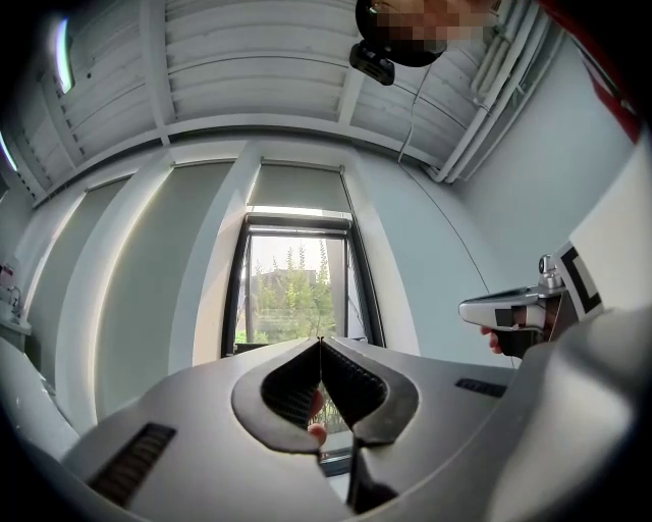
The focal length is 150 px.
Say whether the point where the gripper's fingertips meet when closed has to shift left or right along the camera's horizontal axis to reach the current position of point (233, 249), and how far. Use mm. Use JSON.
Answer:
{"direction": "left", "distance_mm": 487}

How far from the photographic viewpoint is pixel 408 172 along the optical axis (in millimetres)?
1291

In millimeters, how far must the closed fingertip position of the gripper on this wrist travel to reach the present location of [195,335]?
494

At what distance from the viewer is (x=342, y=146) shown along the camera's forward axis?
4.032 ft

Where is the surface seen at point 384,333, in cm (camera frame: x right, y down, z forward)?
(30.0, 36.2, 69.7)

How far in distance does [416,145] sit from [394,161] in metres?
0.38

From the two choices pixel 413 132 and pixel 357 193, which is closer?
pixel 357 193

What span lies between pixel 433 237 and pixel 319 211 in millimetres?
767

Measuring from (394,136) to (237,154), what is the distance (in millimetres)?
1543

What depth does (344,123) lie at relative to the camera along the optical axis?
1.07m

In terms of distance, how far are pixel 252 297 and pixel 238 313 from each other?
0.642 feet

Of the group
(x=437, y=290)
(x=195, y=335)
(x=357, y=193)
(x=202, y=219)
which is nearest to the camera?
(x=195, y=335)

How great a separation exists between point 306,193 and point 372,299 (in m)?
0.87

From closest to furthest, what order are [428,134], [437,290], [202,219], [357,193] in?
[437,290] < [202,219] < [357,193] < [428,134]

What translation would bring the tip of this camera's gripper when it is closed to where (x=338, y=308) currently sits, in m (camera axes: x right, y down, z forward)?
(0.096, 0.286, 0.967)

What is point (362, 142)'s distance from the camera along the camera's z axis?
1.35 m

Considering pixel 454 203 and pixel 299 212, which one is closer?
pixel 299 212

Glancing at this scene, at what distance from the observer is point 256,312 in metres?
0.95

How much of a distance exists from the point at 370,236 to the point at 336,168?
849 millimetres

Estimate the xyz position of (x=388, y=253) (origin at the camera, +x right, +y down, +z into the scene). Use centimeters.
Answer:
(30.9, -3.9, 70.5)

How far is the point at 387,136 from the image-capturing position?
4.018 feet

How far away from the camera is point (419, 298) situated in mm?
586

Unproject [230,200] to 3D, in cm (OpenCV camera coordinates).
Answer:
(-43.9, -28.8, 63.2)

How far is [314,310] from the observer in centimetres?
103.9

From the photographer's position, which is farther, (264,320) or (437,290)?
(264,320)

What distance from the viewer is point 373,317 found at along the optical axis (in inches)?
29.87

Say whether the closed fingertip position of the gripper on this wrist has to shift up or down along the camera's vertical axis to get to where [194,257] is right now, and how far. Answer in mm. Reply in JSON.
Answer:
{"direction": "up", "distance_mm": 68}
